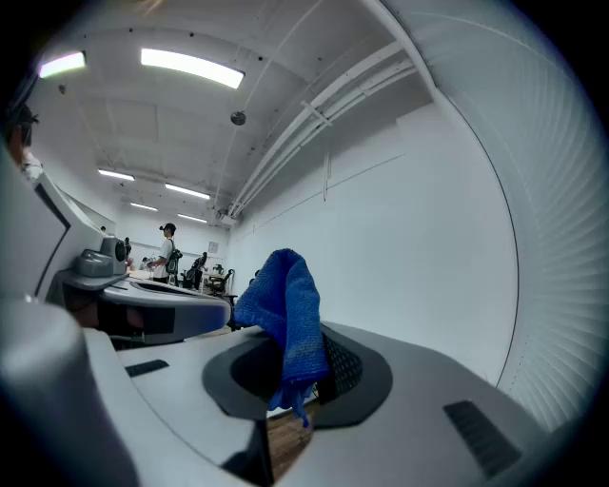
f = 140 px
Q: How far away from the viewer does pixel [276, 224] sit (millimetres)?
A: 2351 mm.
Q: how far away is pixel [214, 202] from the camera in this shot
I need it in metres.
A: 3.641 m.
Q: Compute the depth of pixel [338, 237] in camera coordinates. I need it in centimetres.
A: 129.0 cm.
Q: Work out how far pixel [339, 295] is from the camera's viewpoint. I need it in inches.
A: 46.0 in.
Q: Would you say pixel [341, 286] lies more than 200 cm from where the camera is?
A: No.
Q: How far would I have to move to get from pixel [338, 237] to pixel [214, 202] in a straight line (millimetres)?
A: 3902 mm.
